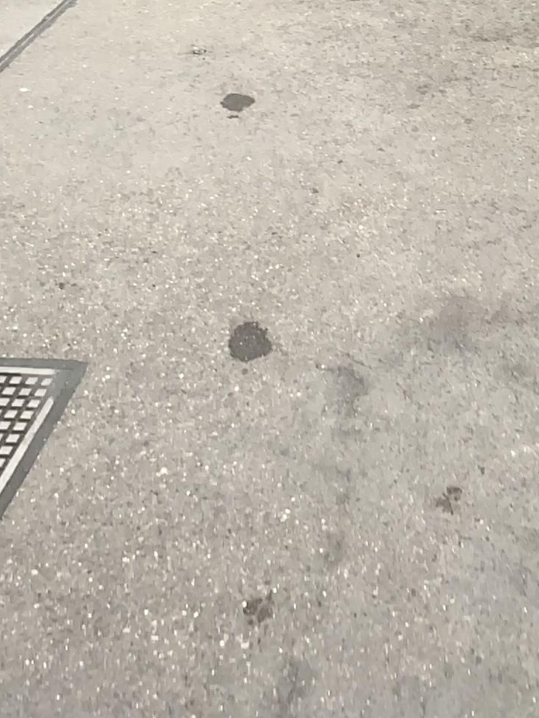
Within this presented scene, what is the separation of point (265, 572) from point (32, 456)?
20.3 inches

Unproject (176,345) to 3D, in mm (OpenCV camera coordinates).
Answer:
(-175, -27, 2281)

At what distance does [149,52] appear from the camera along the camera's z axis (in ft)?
11.3

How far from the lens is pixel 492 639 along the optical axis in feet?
5.37

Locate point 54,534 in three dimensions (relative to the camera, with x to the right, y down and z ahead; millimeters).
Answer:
(-334, 270, 1928)

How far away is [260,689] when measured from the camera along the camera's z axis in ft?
5.36

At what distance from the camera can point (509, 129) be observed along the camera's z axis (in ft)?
9.11

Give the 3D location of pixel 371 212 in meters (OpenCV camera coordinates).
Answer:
(0.22, -0.32, 2.56)

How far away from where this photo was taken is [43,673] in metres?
1.72

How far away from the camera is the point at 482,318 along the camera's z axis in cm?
221

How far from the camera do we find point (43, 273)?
8.34 feet

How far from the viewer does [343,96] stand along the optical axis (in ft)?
9.97

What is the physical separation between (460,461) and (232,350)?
1.74 ft

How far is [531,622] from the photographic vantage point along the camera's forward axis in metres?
1.65
